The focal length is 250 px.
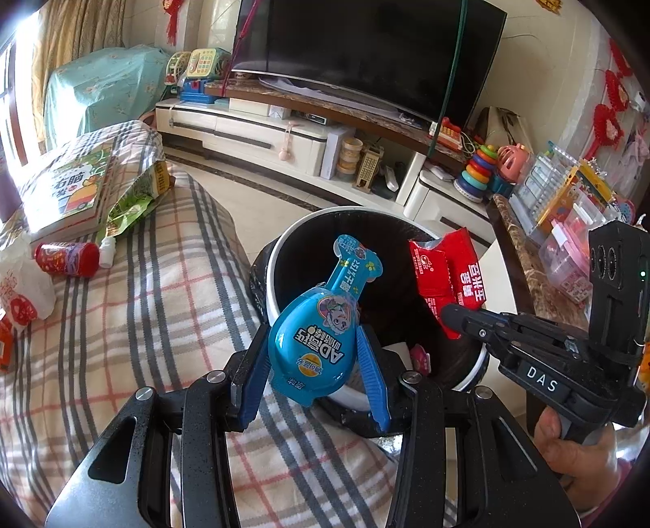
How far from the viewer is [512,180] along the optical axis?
2.287 feet

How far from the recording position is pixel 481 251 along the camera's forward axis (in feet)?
3.05

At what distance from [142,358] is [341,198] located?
1.08m

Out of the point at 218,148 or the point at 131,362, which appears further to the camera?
the point at 218,148

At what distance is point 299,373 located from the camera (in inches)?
4.02

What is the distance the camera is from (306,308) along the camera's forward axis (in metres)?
0.12

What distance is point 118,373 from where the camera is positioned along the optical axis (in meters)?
0.12

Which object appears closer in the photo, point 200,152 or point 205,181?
point 205,181

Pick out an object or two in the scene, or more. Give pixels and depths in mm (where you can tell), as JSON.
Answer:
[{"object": "black-lined trash bin", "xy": [284, 248], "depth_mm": 206}, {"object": "picture book", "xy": [67, 189]}, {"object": "red can", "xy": [67, 260]}, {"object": "white plastic bag", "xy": [22, 291]}, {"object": "plaid blanket", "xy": [163, 325], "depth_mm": 159}, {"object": "small white bottle", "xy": [107, 252], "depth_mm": 174}]

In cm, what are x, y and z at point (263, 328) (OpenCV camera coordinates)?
(-2.3, 2.8, 11.1)

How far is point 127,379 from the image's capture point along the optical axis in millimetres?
125

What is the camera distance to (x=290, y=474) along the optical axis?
4.44 inches

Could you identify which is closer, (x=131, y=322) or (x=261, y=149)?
(x=131, y=322)

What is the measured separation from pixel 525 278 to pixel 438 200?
59.7cm

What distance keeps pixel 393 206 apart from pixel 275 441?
1063 millimetres

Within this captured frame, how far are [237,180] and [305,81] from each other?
2.006 ft

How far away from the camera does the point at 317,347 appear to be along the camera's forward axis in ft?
0.36

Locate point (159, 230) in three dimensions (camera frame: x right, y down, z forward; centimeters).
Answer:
(-15.2, -3.7, 21.3)
